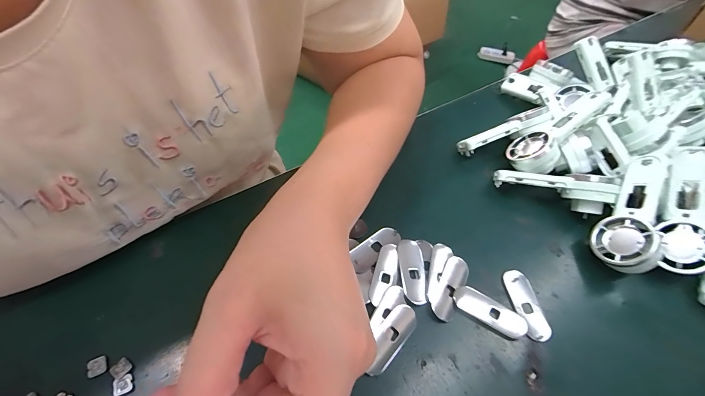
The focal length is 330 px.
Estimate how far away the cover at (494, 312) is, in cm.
23.5
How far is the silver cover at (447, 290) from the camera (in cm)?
24.5
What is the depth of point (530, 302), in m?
0.24
